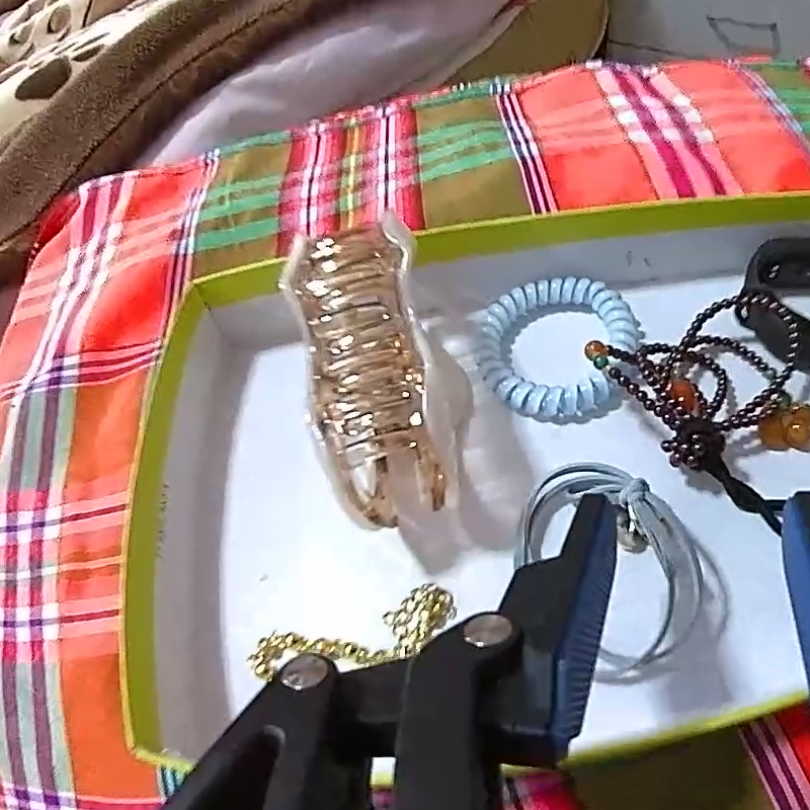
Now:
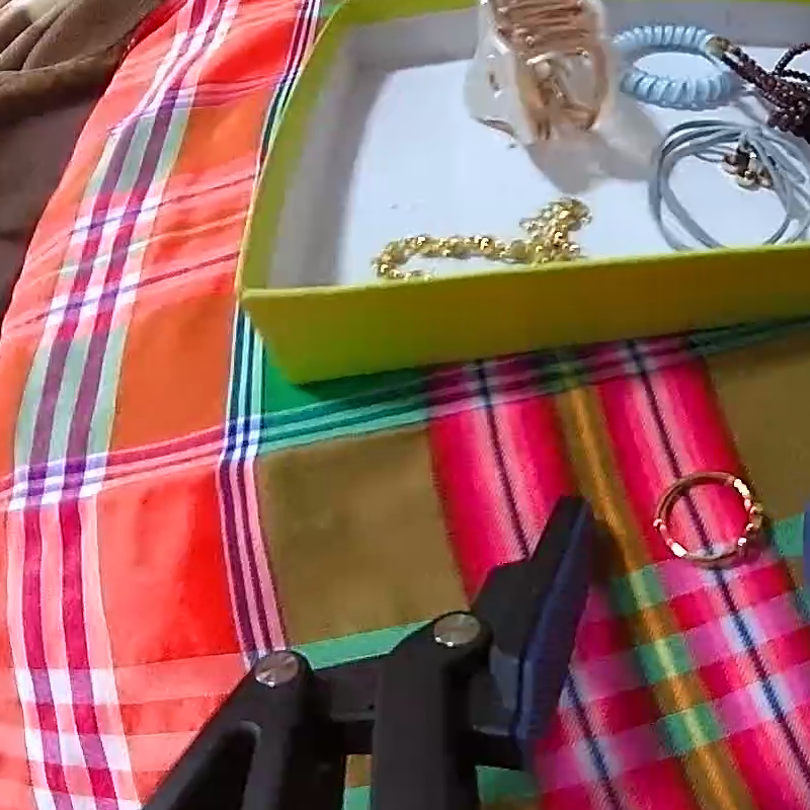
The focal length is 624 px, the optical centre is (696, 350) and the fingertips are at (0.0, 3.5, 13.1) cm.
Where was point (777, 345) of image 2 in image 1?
[668, 784]
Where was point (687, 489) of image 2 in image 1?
out of view
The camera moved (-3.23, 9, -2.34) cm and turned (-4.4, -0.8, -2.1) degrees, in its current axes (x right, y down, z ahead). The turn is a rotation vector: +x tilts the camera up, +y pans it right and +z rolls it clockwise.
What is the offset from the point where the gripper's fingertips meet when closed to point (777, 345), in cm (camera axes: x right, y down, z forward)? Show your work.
Same point in image 1: (668, 784)
Lens distortion: too large to triangulate
Depth by eye ~ 15.6 cm
Right of the camera = (x - centre x) * depth / focal length = (777 - 696) * 15.6 / 624 = 2.0 cm
Down from the camera = (y - centre y) * depth / focal length = (345 - 350) * 15.6 / 624 = -0.1 cm
From the fingertips = (right, down, depth) - fingertips = (2.0, -0.1, 15.6) - (0.0, 3.5, 13.1) = (2.0, -3.6, 2.5) cm
Between the fingers? no
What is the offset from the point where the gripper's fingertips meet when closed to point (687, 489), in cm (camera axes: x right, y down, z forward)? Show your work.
Same point in image 1: out of view, so can't triangulate
Depth by eye ~ 13.4 cm
Right of the camera = (x - centre x) * depth / focal length = (687 - 696) * 13.4 / 624 = -0.2 cm
Down from the camera = (y - centre y) * depth / focal length = (489 - 350) * 13.4 / 624 = 3.0 cm
From the fingertips = (right, down, depth) - fingertips = (-0.2, 3.0, 13.4) - (0.0, 3.5, 13.1) = (-0.2, -0.5, 0.3) cm
Between the fingers? yes
